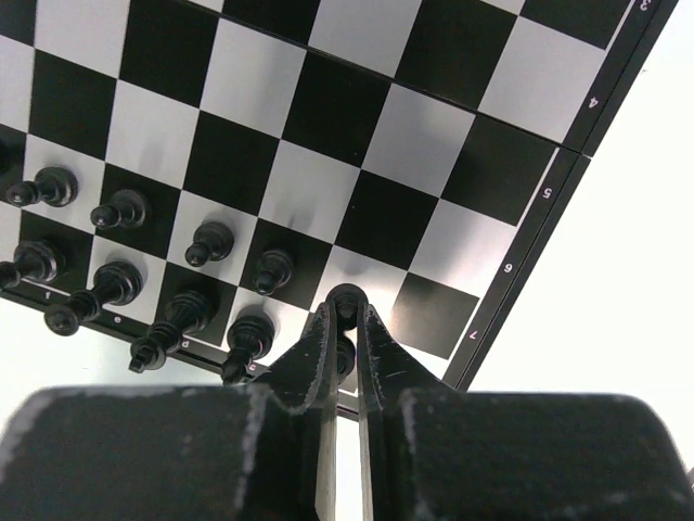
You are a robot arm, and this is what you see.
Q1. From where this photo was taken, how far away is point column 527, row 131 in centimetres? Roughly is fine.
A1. Approximately 15 cm.

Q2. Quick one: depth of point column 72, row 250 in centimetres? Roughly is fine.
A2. Approximately 17 cm.

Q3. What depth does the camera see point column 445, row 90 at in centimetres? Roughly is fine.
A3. Approximately 14 cm.

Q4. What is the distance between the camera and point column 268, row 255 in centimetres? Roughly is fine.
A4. Approximately 17 cm.

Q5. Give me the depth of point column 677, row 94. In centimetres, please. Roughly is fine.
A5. Approximately 15 cm.

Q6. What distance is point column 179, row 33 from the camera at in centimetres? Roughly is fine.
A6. Approximately 14 cm.

